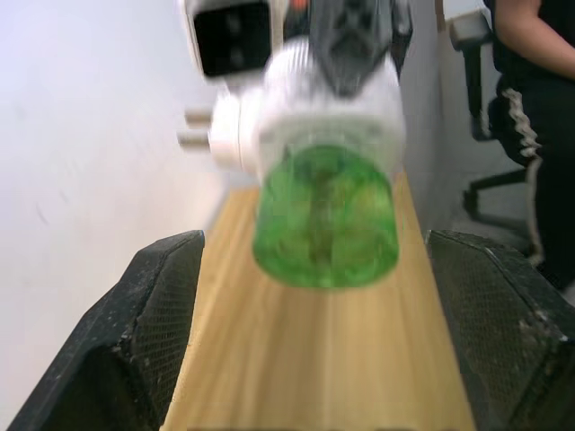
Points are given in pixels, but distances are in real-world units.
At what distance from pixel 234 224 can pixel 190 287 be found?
1.439 feet

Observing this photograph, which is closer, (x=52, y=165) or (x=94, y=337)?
(x=94, y=337)

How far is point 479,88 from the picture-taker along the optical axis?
0.934 m

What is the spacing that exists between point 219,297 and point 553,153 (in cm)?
84.7

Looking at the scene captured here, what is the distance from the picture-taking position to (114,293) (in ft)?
0.218

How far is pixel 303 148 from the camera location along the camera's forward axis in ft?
0.352

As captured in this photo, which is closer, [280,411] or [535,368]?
[535,368]

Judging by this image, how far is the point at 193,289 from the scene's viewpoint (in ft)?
0.305

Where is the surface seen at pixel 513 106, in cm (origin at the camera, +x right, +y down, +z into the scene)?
(56.4, -25.9, 86.1)

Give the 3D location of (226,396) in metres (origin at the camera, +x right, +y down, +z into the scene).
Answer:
(-0.051, 0.162, 0.308)

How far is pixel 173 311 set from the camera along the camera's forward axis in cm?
7.6

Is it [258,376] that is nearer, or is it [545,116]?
[258,376]

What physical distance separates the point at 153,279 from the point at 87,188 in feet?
1.405

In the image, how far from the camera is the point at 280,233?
0.098 metres

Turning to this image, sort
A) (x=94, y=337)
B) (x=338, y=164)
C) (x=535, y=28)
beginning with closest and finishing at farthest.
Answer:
1. (x=94, y=337)
2. (x=338, y=164)
3. (x=535, y=28)

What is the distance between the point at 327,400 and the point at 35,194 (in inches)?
13.96

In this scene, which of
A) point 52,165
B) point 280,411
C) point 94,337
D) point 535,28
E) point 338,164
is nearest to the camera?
point 94,337

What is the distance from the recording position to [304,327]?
1.124ft

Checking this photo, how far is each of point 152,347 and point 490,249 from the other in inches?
2.90

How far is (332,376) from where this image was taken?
293mm

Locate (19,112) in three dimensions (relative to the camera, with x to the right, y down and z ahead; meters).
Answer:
(-0.277, -0.103, 0.369)

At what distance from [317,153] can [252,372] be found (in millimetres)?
274

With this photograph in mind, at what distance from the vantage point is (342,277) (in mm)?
107
